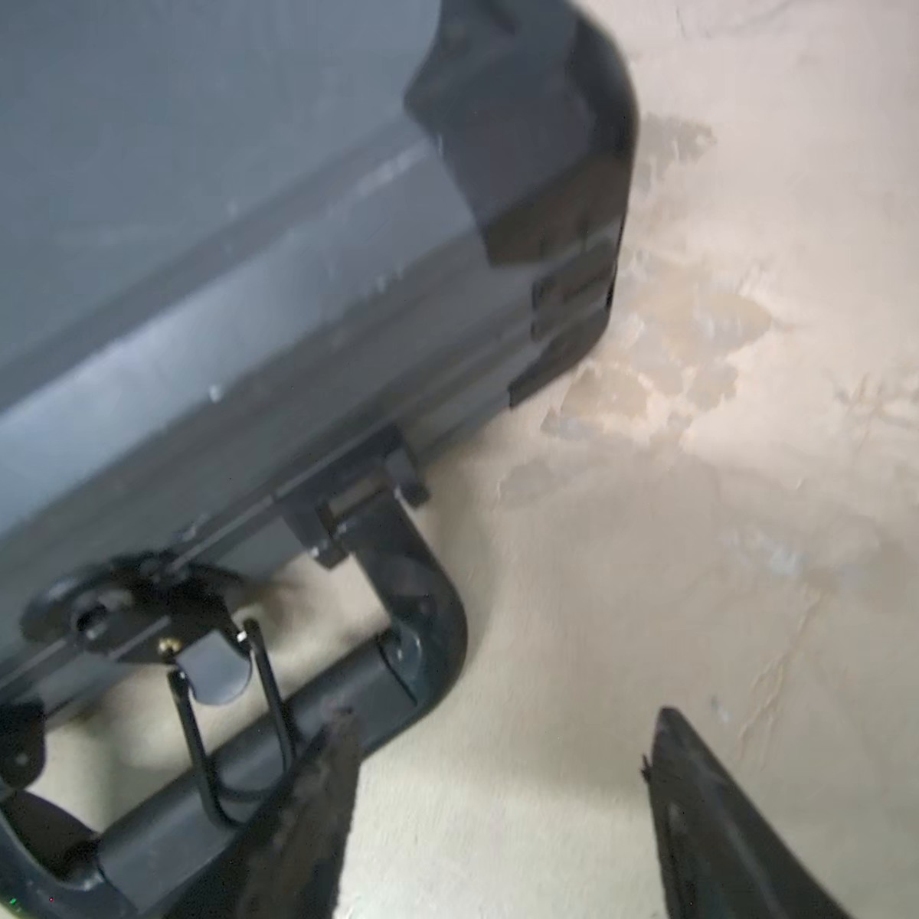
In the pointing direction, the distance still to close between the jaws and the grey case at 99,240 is 4.3 centimeters.
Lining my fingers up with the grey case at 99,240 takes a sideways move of 7.9 centimeters to the left.
